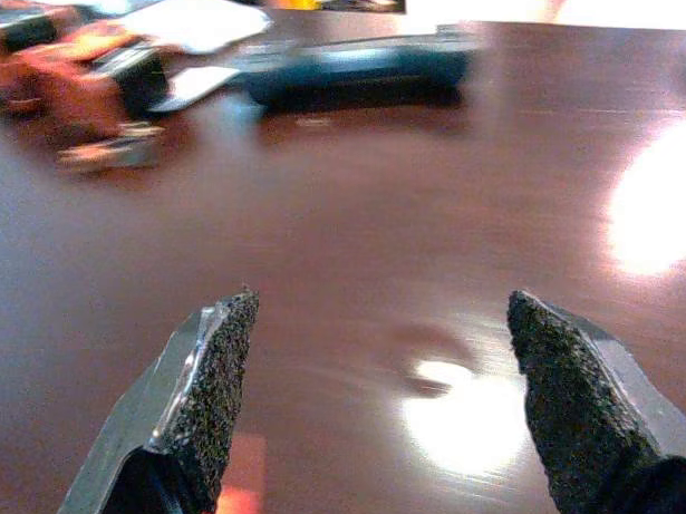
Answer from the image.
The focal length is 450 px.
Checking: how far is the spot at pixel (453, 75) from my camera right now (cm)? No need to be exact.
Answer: Maybe 36 centimetres.
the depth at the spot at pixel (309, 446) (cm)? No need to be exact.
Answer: Close to 17 centimetres.
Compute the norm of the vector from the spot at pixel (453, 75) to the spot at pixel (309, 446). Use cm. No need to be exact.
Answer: Close to 30 centimetres.
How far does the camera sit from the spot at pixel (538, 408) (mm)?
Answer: Estimated at 96 millimetres.
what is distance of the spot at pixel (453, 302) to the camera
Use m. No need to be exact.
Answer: Close to 0.21 metres.
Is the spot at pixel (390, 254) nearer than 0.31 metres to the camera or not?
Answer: yes
